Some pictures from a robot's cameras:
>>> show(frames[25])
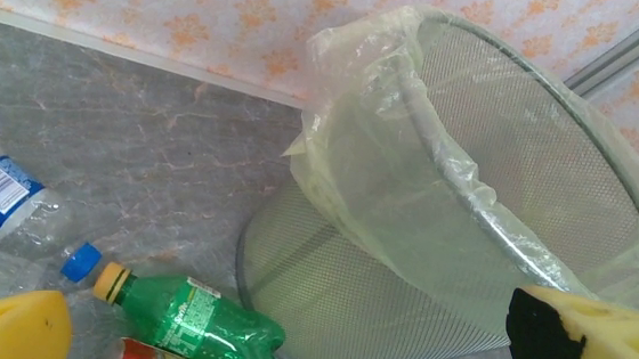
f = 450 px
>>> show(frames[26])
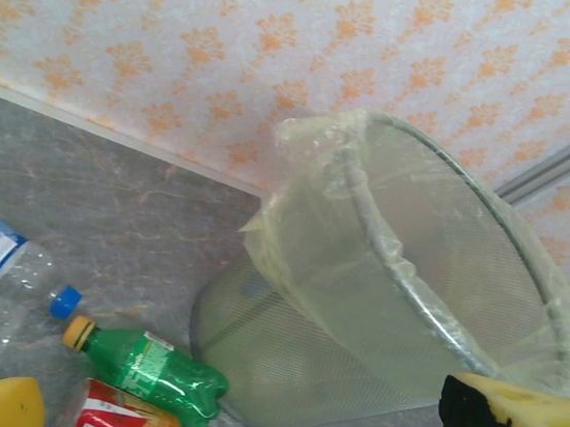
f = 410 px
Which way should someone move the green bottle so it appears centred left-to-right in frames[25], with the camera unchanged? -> right
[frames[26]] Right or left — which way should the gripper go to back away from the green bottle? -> right
